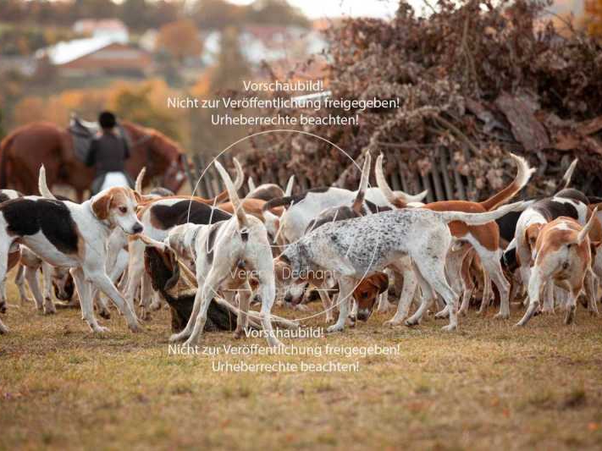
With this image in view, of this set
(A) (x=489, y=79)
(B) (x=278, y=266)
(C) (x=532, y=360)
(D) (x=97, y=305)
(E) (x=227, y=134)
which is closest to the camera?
(C) (x=532, y=360)

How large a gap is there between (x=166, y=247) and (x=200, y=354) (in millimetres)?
2464

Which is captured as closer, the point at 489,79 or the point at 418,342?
the point at 418,342

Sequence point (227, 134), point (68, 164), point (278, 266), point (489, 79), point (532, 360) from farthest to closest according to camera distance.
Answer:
1. point (227, 134)
2. point (68, 164)
3. point (489, 79)
4. point (278, 266)
5. point (532, 360)

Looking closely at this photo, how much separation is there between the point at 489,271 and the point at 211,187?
14.8 m

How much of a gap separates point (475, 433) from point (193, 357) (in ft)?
15.0

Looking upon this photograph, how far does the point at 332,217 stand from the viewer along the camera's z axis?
16690 mm

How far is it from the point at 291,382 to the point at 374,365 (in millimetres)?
1023

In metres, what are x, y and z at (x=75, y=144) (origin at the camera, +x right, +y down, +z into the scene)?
(-3.80, -1.37, 33.10)

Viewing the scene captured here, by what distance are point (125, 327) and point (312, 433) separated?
7.82 meters

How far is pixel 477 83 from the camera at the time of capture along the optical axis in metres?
24.7

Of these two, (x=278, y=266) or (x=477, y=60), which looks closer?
(x=278, y=266)

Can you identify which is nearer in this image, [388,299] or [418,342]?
[418,342]

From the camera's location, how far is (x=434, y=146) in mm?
23560

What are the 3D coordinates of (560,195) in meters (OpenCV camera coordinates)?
(2.40, -0.27, 18.21)

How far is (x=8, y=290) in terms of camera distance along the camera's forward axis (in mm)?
24551

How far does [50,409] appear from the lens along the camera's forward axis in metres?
9.97

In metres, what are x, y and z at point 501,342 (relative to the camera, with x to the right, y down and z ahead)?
(1.38, 0.80, 13.53)

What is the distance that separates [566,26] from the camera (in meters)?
25.9

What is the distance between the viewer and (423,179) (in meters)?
24.1

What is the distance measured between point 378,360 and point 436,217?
307 cm

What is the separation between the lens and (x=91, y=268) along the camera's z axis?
1540 cm

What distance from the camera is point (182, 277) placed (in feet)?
51.8
